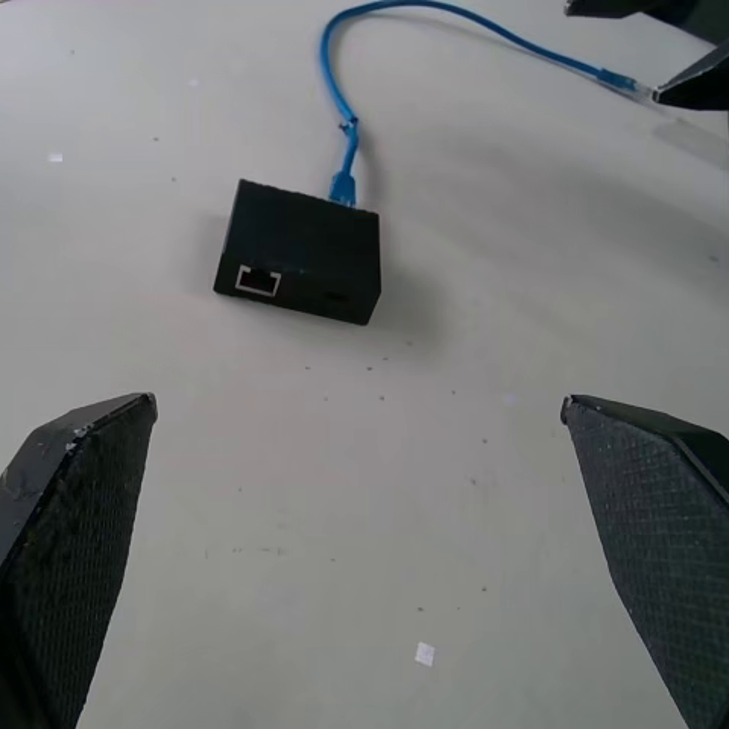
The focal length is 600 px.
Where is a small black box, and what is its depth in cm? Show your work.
Location: (299, 251)
Opposite edges: (226, 235), (378, 272)
Apparent span = √((378 − 226)² + (272 − 235)²) = 156 px
Actual span ≈ 5.7 cm
Depth = focal length × actual span / apparent span = 600 × 5.7 / 156 = 21.9 cm
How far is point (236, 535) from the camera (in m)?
0.173
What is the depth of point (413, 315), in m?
0.244
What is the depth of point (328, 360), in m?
0.220
